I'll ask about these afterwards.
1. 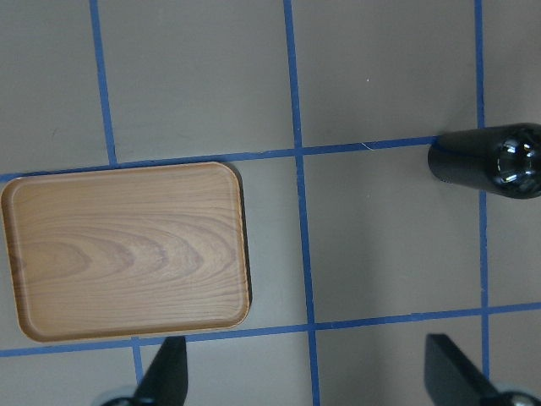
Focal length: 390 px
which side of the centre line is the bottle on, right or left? right
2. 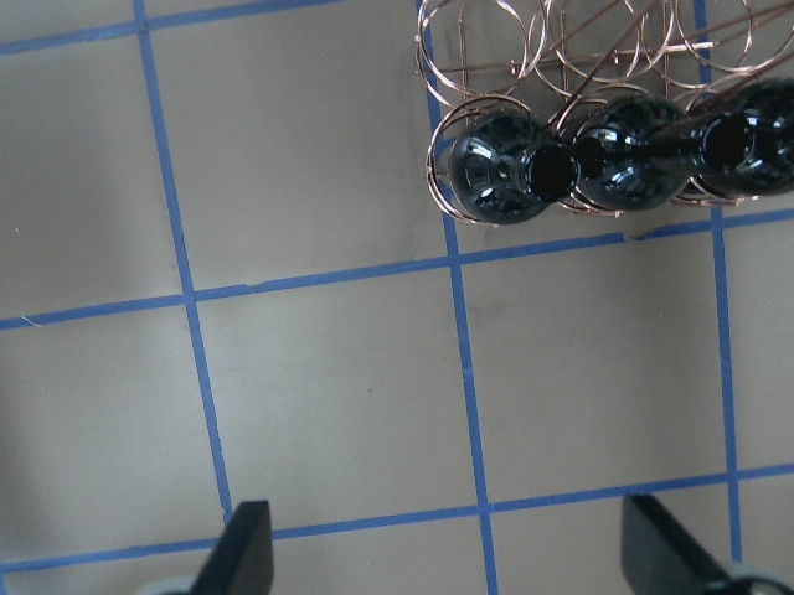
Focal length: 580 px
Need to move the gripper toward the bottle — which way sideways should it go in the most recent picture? right
